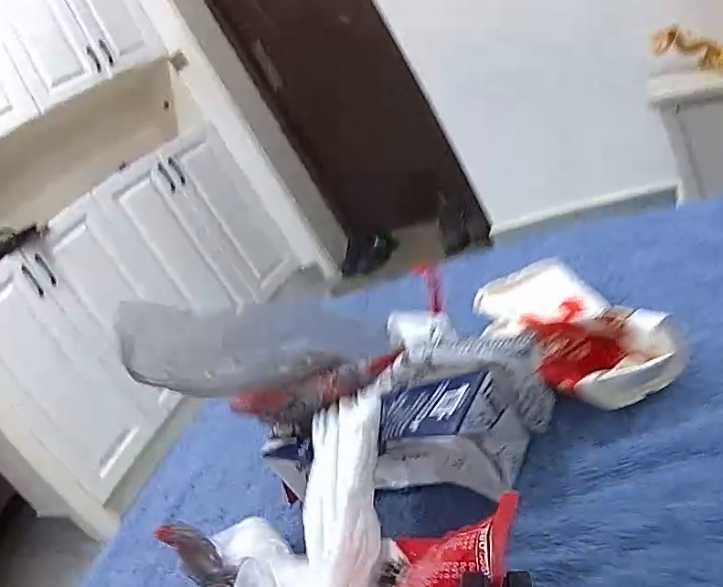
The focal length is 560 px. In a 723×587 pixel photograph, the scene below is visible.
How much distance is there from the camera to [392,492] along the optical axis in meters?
0.274

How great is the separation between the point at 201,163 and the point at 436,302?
7.180 feet

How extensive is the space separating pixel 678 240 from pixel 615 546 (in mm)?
236

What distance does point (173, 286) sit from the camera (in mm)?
2163

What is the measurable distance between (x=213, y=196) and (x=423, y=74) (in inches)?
47.08

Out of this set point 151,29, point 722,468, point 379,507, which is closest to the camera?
point 722,468

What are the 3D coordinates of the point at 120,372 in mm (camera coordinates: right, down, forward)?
(-875, 228, 1889)

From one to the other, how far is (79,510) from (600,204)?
1.880 meters

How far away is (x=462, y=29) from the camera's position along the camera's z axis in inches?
56.01

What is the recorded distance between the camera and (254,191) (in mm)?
2604

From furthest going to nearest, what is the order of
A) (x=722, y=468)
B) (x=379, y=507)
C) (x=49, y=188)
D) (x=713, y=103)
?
1. (x=49, y=188)
2. (x=713, y=103)
3. (x=379, y=507)
4. (x=722, y=468)

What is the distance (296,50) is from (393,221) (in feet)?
3.066

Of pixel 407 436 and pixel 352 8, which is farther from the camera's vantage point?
pixel 352 8

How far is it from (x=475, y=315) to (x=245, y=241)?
2217 mm

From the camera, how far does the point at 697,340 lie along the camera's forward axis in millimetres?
242

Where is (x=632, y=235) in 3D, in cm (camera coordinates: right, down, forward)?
(18.8, -4.9, 37.0)

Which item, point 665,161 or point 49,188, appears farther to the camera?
point 49,188

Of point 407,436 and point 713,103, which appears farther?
point 713,103

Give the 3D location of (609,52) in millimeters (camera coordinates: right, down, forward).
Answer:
(574, -656, 1260)

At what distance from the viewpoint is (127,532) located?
439mm

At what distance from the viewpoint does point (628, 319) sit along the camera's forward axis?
0.235 meters

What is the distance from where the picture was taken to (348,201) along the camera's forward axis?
2.692 m

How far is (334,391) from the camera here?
24.1cm
